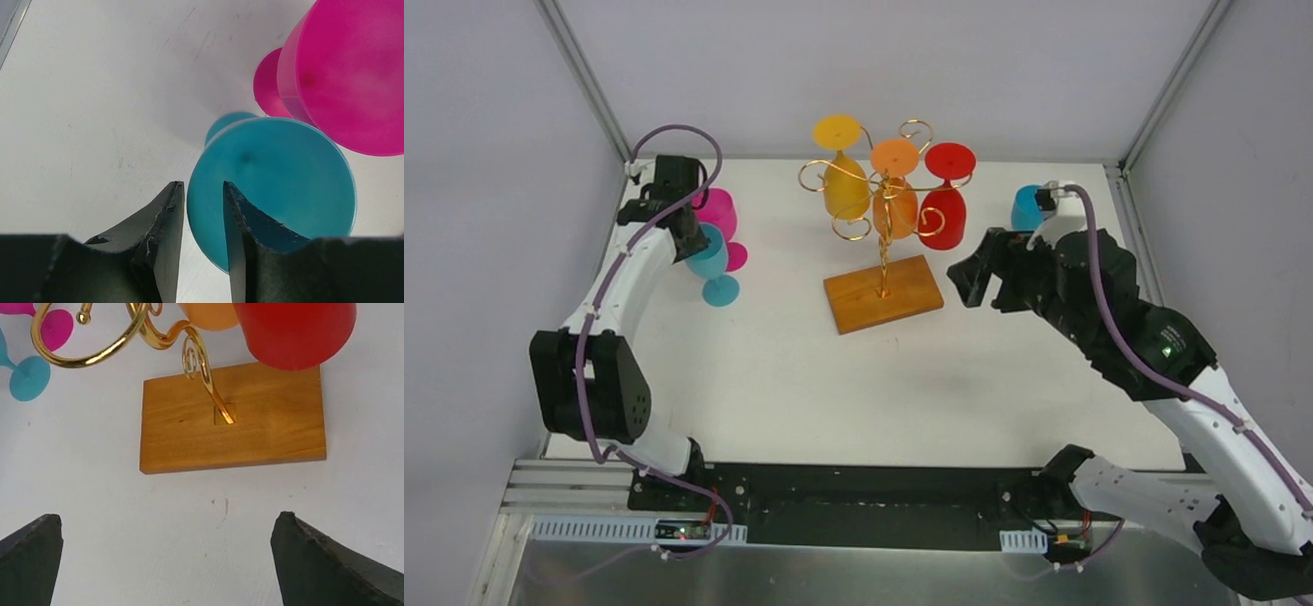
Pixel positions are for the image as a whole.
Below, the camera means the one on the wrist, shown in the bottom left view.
Report the point-to-point distance between point (148,480) and point (102,370). Measure in inches.
Answer: Roughly 7.2 in.
Distance from camera: which is greater, point (148,480) or point (313,568)?
Answer: Point (148,480).
What distance separates point (63,340) from the camera (inches)?
Answer: Roughly 25.4 in.
What's the range from the camera to point (102,411) (inches)?
Answer: Roughly 23.0 in.
Point (270,536): more than 11 in from the lens or not? Write 1 for yes and 0 for no.
Answer: 1
Does point (204,465) lie farther from the camera than point (102,370)? Write 1 for yes and 0 for no.
Answer: 0
